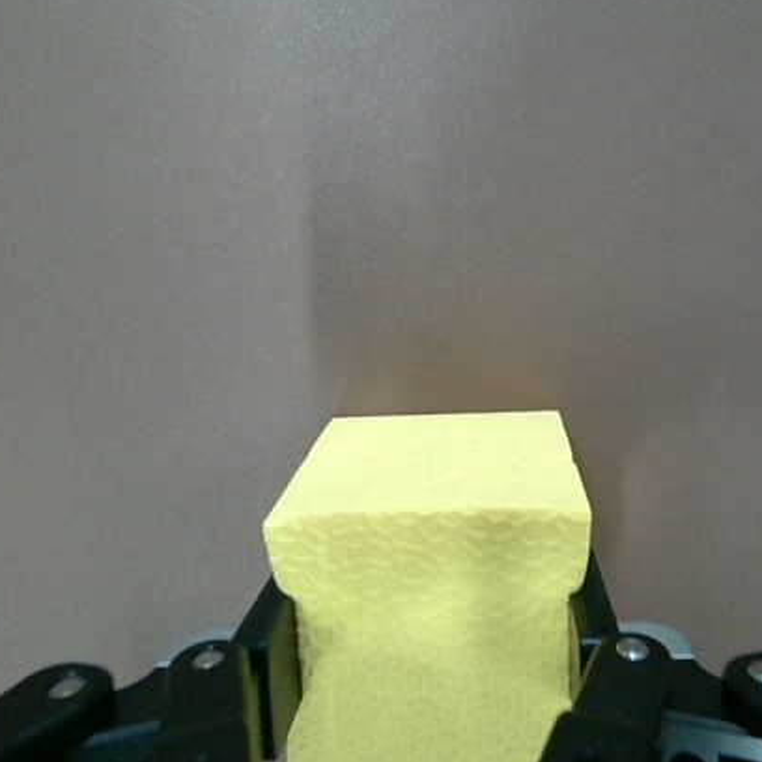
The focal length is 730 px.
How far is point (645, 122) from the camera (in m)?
0.180
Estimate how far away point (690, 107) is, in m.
0.179
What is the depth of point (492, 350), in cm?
18.9
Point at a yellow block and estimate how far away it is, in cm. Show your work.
Pixel: (430, 533)
Edge pixels: (282, 589), (576, 589)
Apparent size = 576 − 282 = 294 px
True size ≈ 5.5 cm
Distance = focal length × true size ÷ apparent size = 730 × 5.5 ÷ 294 = 13.7 cm
